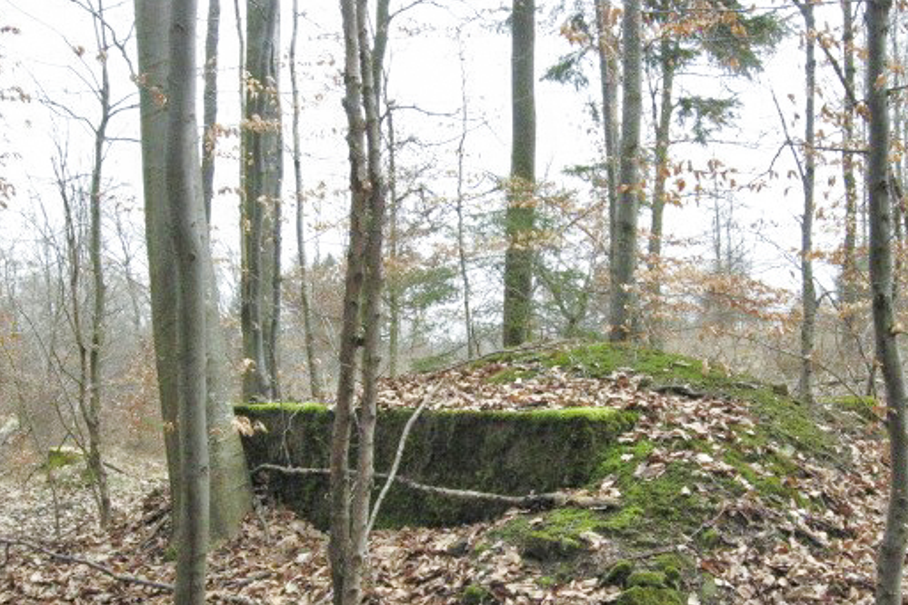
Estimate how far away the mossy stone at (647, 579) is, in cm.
463.3
